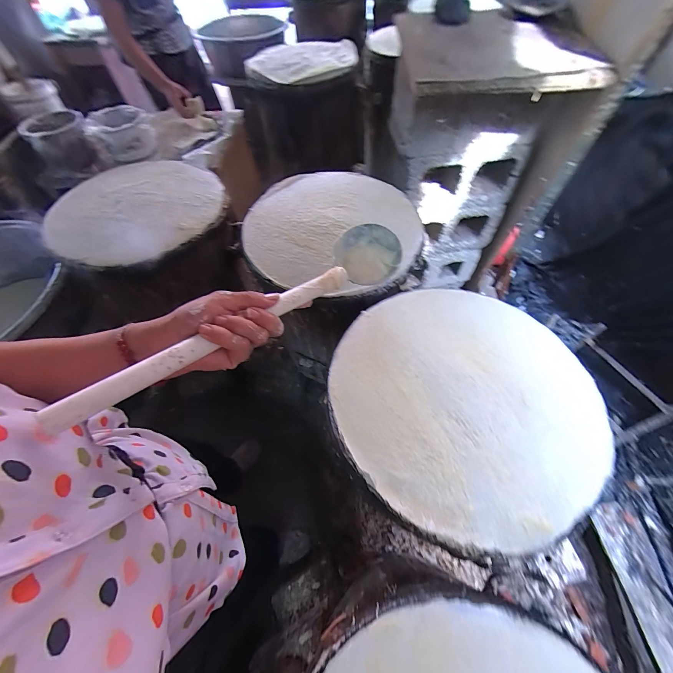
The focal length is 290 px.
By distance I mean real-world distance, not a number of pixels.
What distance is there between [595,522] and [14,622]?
1.465m

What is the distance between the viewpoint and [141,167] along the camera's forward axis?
29.51 inches

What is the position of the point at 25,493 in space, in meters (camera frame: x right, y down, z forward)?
(-0.193, 0.098, 0.182)

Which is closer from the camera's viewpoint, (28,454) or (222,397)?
(28,454)

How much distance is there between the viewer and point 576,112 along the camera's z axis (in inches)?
28.65

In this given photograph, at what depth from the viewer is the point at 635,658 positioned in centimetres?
86.2

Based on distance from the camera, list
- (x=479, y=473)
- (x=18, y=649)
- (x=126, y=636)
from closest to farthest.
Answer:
1. (x=18, y=649)
2. (x=126, y=636)
3. (x=479, y=473)

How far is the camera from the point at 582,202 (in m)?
1.503

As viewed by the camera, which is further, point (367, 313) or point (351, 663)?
point (367, 313)

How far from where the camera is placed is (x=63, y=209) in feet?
2.085

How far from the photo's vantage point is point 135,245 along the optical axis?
59.5 cm

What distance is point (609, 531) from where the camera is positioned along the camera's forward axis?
3.283 feet

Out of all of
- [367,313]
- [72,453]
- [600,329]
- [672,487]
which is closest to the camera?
[72,453]

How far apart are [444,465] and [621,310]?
1228 mm

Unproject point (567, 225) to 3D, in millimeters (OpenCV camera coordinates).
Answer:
(1284, -615, 1620)

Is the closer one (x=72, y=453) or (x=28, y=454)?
(x=28, y=454)

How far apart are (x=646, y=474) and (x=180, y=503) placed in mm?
1494

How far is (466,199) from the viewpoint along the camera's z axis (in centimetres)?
98.8

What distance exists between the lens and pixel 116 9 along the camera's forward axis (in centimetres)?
97.2

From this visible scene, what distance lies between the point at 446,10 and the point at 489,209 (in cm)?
54.3

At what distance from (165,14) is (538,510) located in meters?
1.785

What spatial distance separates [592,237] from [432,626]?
163.4 centimetres

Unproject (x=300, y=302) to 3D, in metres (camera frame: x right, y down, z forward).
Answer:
(-0.041, -0.039, 0.332)
